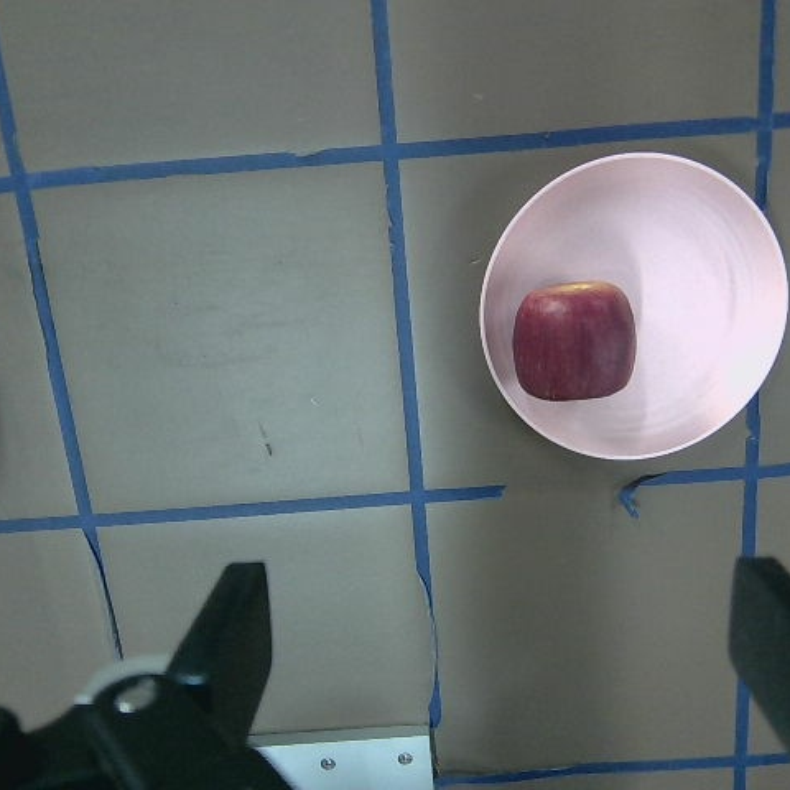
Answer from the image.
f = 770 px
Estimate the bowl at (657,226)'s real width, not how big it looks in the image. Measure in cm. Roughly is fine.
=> ~19 centimeters
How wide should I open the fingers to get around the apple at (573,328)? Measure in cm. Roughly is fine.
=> ~7 centimeters
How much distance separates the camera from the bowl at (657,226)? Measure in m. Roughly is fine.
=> ~0.50 meters
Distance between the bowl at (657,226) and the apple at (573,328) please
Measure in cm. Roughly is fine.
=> ~11 centimeters
